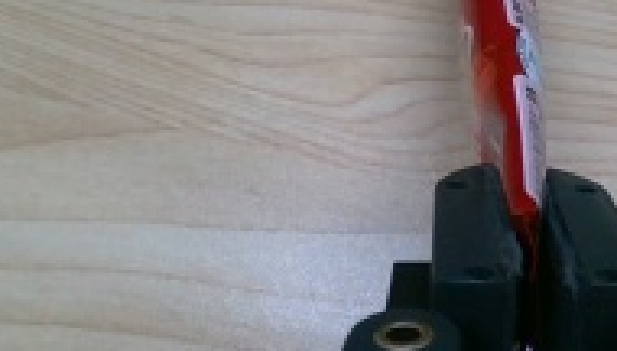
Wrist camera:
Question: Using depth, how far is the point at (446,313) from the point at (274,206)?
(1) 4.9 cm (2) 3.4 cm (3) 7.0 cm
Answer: (3)

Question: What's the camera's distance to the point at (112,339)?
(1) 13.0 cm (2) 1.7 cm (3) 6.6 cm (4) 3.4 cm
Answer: (1)

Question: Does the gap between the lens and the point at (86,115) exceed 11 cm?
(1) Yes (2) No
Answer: (1)

